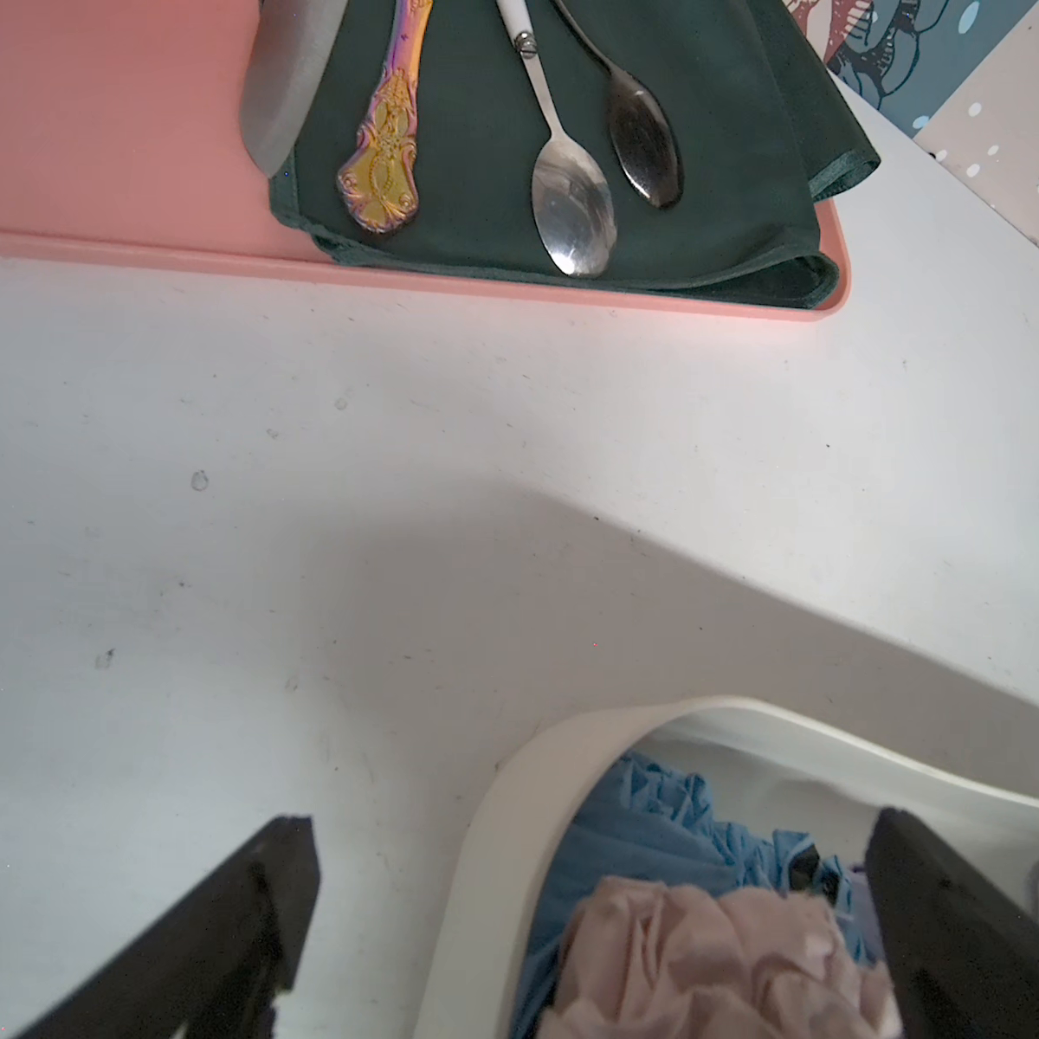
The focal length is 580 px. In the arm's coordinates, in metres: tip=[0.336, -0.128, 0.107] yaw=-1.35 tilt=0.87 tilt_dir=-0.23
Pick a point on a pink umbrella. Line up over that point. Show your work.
Pink umbrella: pixel (717, 955)
Spot straight below the gripper: (453, 771)
Offset right in the image ≈ 0.020 m
Offset up in the image ≈ -0.018 m
Image right, in the arm's axes = (cos(yaw), sin(yaw)) = (cos(-1.35), sin(-1.35)) = (0.219, -0.976)
Image up, in the arm's axes = (-sin(yaw), cos(yaw)) = (0.976, 0.219)
Move = offset right × image right + offset up × image up = 0.020 × (0.219, -0.976) + (-0.018) × (0.976, 0.219) = (-0.013, -0.023) m
Goal = tip + move = (0.336, -0.128) + (-0.013, -0.023) = (0.323, -0.151) m
Distance to move = √((-0.013)² + (-0.023)²) = 0.026 m
Lined up to begin with (within 0.02 m)? 0.026 ≥ 0.02, so no
